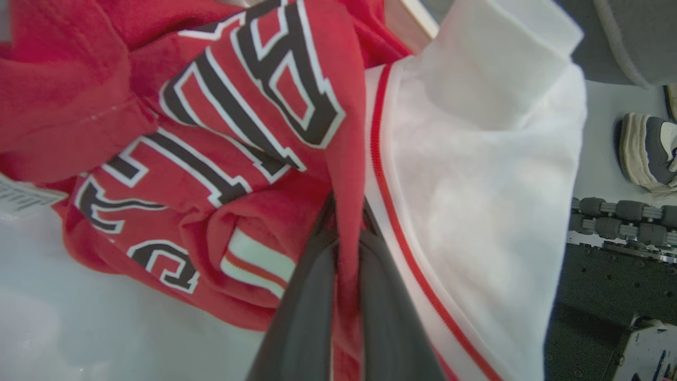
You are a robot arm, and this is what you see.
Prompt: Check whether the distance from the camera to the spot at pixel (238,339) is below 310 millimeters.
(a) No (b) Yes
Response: (b) Yes

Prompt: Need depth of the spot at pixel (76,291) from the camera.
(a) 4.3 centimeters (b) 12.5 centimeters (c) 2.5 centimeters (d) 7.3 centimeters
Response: (b) 12.5 centimeters

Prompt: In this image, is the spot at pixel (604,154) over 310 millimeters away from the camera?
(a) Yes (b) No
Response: (a) Yes

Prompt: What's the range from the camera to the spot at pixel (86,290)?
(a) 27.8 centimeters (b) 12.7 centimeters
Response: (b) 12.7 centimeters

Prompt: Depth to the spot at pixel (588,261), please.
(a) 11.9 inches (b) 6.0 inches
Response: (a) 11.9 inches

